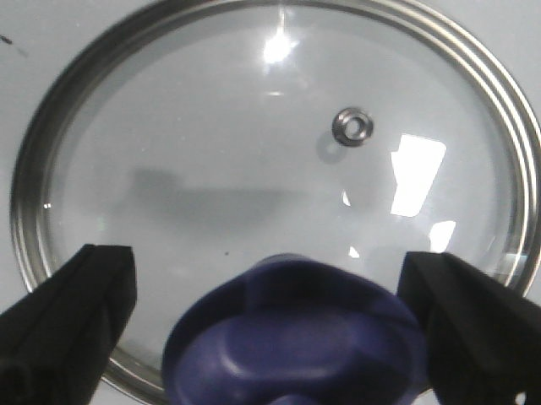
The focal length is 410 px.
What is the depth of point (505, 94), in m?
0.130
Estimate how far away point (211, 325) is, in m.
0.097
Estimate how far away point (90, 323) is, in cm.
7.4
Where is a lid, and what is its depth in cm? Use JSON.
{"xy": [221, 135], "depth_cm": 13.4}
